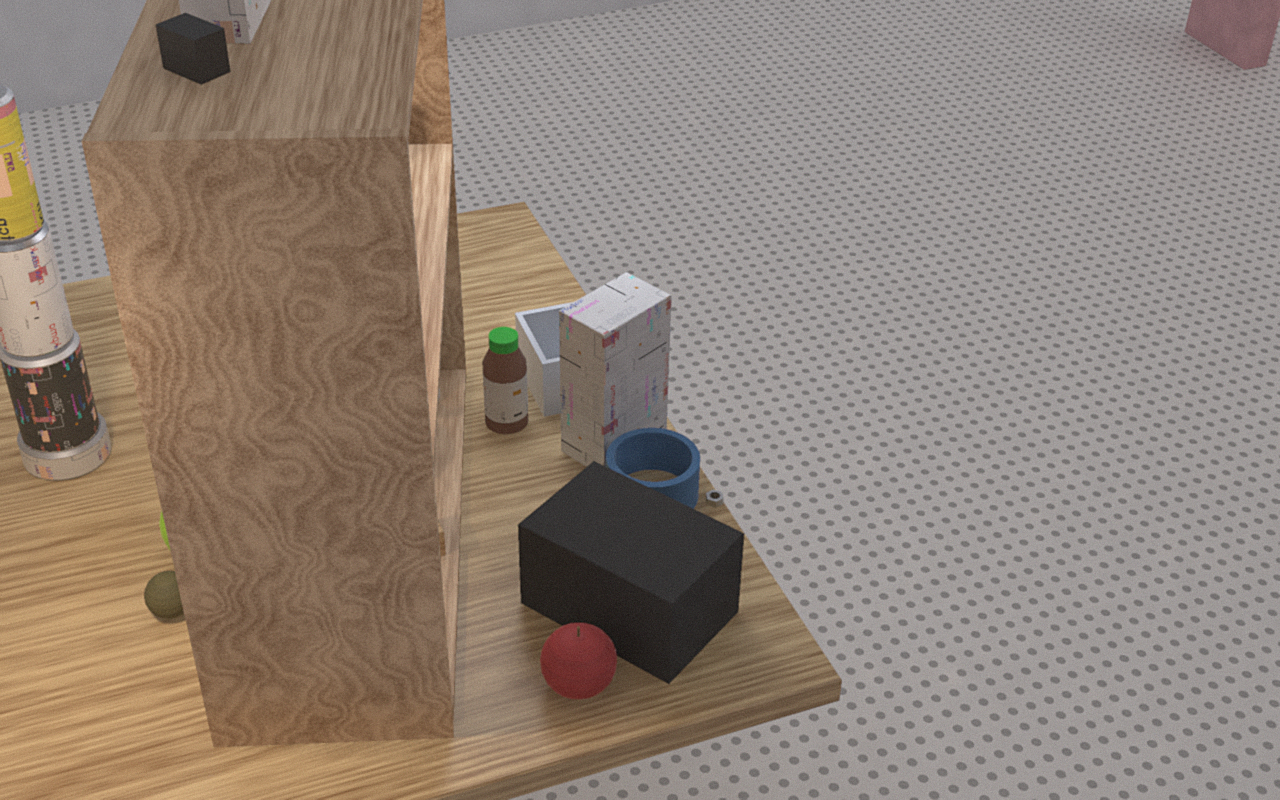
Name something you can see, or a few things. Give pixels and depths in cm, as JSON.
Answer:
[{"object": "can", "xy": [32, 298], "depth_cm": 143.6}, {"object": "box", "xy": [631, 568], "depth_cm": 133.1}]

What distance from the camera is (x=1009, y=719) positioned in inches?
92.80

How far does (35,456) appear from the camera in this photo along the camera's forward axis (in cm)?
153.7

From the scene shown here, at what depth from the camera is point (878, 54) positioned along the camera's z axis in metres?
4.21

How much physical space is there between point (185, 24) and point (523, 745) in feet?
2.07

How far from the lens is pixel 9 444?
5.252 ft

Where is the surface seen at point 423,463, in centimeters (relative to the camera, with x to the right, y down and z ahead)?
(-15.5, 4.5, 112.8)

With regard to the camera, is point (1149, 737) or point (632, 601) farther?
point (1149, 737)

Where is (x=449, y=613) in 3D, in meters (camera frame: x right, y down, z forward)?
(-0.170, 0.190, 1.406)

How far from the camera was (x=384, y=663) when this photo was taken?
1247mm

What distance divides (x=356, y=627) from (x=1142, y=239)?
8.749 feet

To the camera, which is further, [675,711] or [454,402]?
[454,402]

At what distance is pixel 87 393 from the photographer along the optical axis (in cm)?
152.8

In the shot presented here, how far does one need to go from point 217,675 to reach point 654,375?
533 mm

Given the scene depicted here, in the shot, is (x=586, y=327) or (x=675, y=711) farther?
(x=586, y=327)

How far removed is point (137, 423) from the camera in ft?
5.36

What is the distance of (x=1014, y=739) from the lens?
91.59 inches

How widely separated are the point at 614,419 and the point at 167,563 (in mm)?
442
